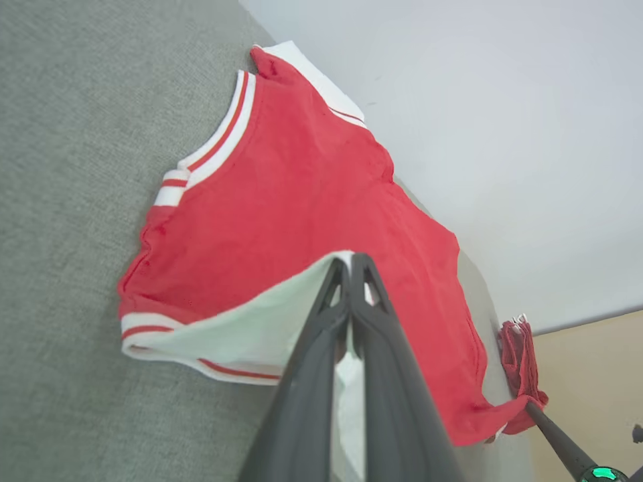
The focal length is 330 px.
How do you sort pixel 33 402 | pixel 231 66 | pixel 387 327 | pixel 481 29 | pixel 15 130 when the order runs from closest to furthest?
pixel 387 327 < pixel 33 402 < pixel 15 130 < pixel 231 66 < pixel 481 29

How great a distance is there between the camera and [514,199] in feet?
2.406

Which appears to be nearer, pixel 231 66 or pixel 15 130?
pixel 15 130

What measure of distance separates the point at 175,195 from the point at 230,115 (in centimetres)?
10.5

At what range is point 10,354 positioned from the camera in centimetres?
12.4

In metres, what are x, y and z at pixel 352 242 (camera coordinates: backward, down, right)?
(-0.316, 0.001, 0.031)

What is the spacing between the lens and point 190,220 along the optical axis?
200 mm

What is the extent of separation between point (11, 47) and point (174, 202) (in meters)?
0.106

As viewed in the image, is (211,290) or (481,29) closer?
(211,290)

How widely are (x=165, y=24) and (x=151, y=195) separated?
0.168 m

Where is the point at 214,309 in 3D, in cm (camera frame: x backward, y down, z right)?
(-19.1, 4.0, -6.2)

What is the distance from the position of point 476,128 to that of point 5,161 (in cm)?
66.0

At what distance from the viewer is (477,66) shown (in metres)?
0.521

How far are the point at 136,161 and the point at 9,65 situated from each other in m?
0.068

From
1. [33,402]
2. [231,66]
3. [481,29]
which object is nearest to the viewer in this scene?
[33,402]

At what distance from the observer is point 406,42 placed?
50.1 centimetres

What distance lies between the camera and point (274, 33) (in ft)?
1.622

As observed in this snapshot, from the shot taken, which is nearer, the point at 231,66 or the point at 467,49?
the point at 231,66

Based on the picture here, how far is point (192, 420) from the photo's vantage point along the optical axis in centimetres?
15.9

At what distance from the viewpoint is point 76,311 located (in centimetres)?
14.4

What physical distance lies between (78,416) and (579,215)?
99.9 centimetres

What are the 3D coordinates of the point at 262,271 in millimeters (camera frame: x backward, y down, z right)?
(-228, 22, -40)

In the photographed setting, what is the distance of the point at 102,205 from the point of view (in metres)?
0.168
